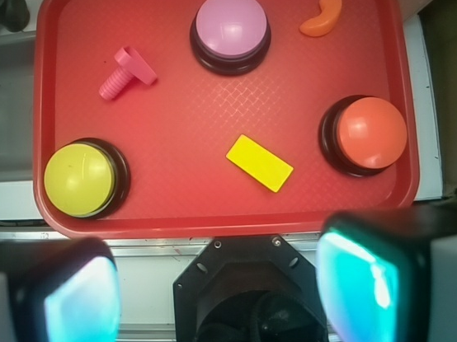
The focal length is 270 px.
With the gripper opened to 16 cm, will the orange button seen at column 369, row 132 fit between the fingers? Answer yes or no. yes
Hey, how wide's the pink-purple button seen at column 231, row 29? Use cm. 7 cm
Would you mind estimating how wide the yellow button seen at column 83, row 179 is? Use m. 0.07 m
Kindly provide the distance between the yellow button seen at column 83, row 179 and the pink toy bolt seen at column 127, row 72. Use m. 0.11 m
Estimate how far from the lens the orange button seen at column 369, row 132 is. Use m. 0.25 m
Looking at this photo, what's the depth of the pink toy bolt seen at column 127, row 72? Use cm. 27 cm
